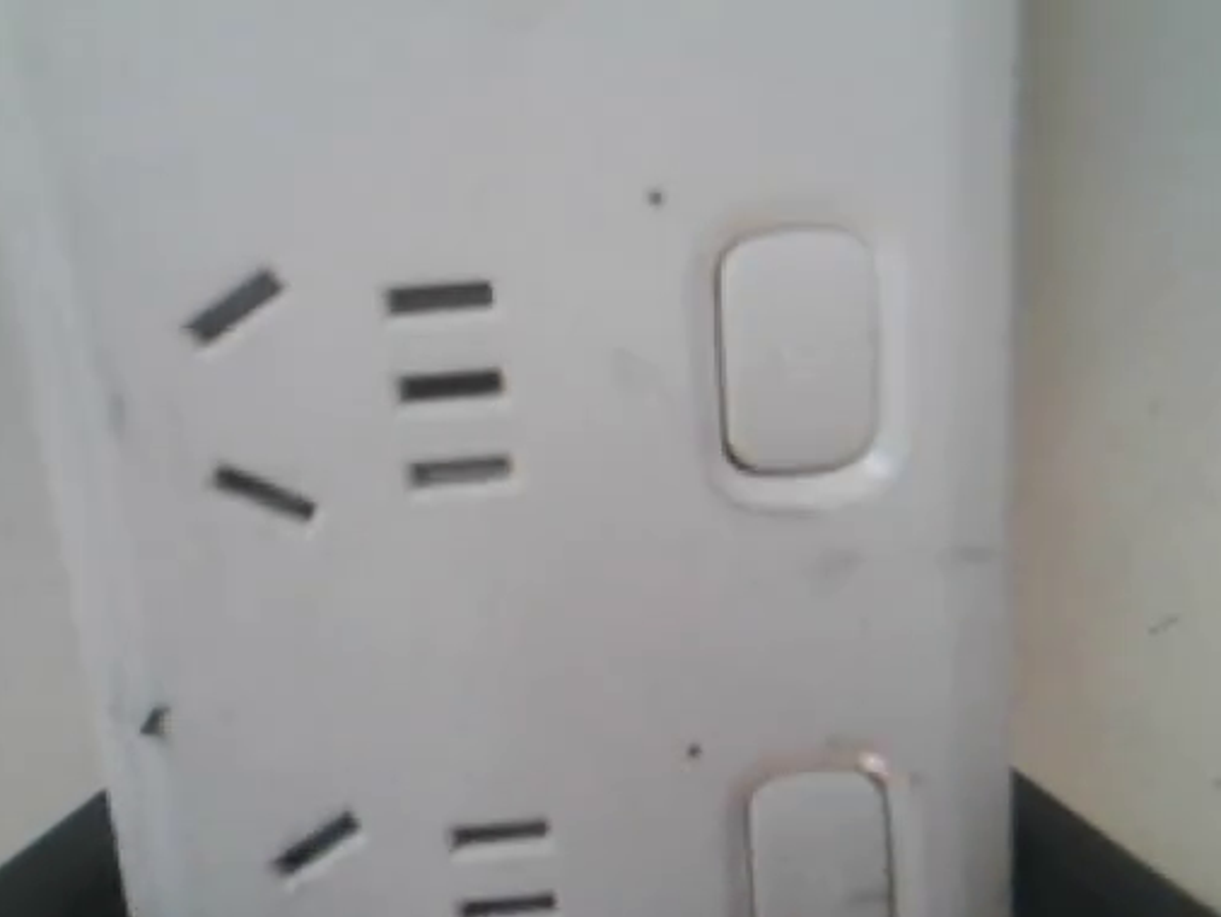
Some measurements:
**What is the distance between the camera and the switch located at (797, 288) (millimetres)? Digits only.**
75

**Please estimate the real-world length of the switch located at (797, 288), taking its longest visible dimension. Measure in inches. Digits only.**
0.6

